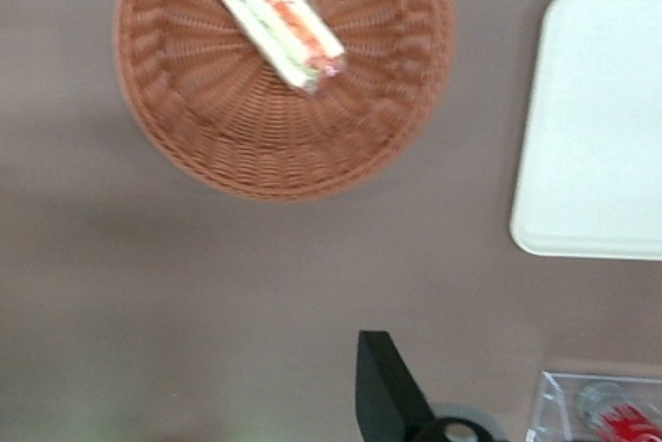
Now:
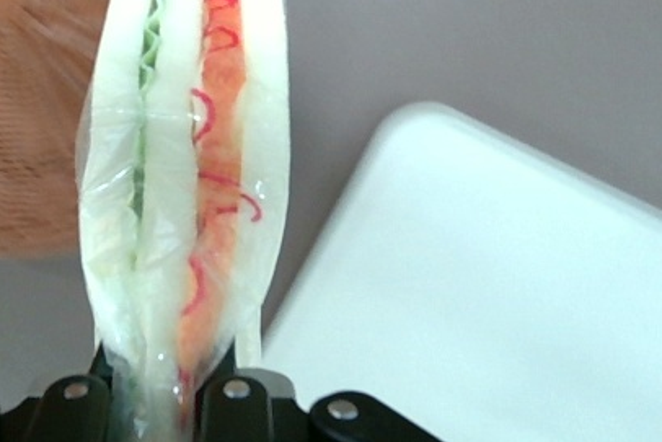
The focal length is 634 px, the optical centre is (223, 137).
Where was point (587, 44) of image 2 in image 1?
out of view
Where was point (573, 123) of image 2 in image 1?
out of view
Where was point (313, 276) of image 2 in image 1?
[531, 131]
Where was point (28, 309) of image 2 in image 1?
[351, 228]
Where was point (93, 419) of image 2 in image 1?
on the gripper
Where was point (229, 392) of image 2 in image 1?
on the gripper
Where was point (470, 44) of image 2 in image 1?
out of view
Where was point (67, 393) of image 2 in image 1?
on the gripper
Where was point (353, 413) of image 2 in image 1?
on the gripper
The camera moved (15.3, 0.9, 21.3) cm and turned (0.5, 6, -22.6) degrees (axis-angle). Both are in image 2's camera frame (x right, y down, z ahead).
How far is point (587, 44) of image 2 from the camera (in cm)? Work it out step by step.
Match in image 1: out of view, so can't triangulate
Depth by eye ~ 38.8 cm
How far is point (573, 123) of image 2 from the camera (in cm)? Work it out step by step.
Match in image 1: out of view, so can't triangulate
Depth by eye ~ 39.9 cm
